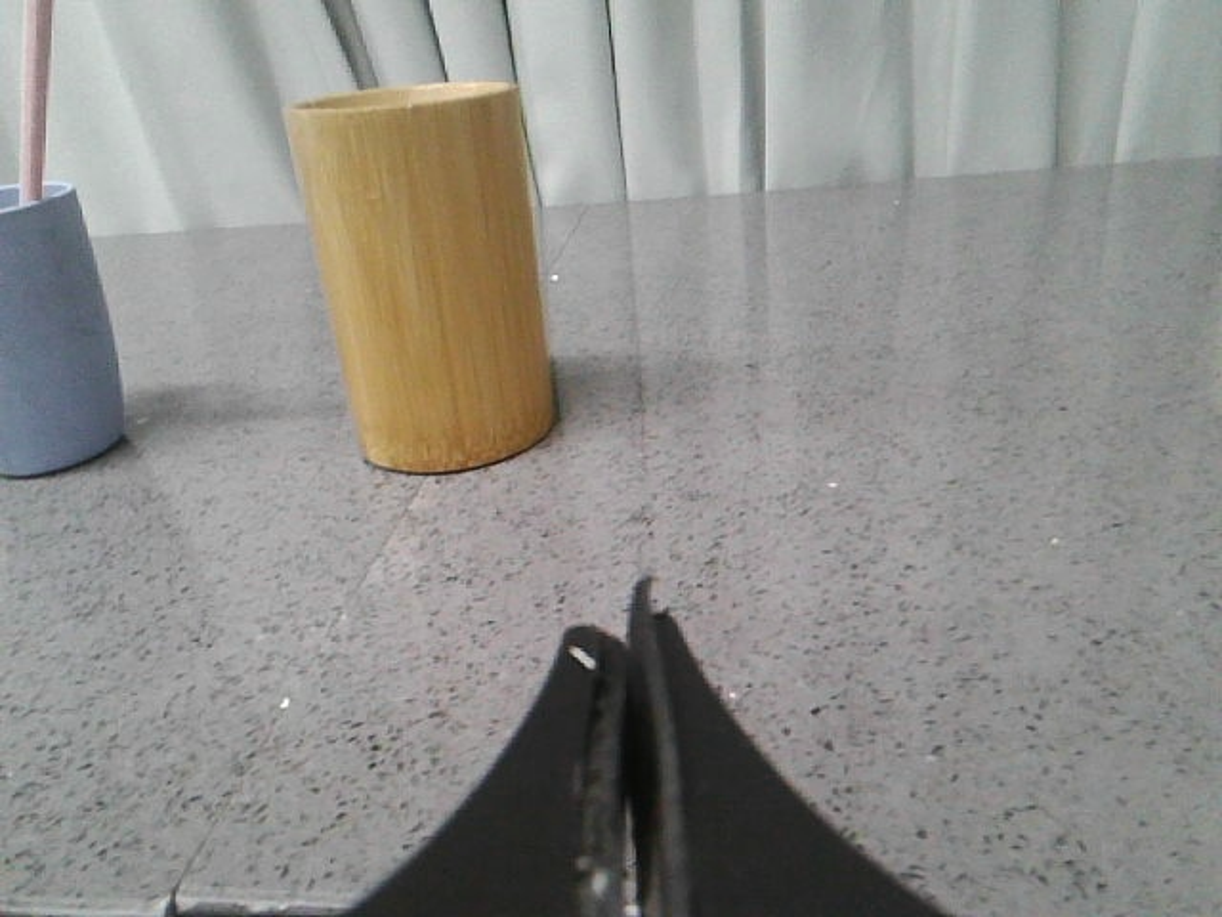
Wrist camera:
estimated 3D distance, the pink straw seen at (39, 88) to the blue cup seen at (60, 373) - 0.107 meters
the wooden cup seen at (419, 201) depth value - 0.313 meters
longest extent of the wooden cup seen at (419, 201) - 0.151 meters
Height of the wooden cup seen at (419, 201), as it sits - 0.131 meters
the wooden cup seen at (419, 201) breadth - 0.077 meters
